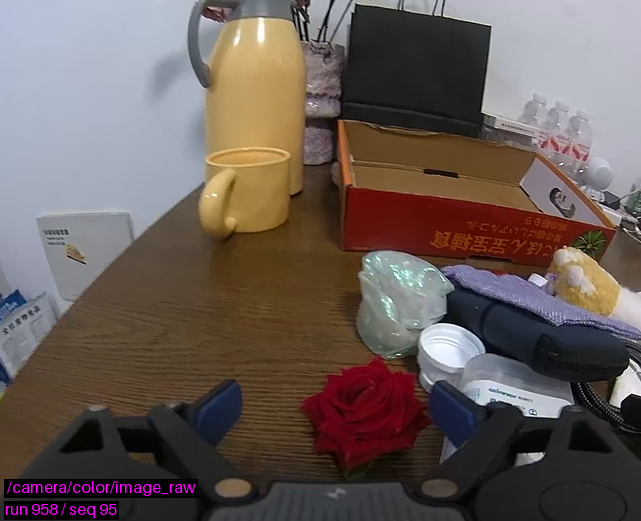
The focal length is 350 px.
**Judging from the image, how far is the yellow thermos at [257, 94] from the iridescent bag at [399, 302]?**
326mm

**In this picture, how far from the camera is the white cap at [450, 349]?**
187mm

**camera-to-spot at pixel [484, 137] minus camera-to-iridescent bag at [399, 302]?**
382mm

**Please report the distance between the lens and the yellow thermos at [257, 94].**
394mm

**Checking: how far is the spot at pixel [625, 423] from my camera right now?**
137mm

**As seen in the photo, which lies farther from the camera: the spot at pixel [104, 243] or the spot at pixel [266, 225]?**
the spot at pixel [104, 243]

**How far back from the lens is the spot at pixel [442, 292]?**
211mm

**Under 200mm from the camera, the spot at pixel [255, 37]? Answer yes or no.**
no

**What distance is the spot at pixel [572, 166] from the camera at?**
628mm

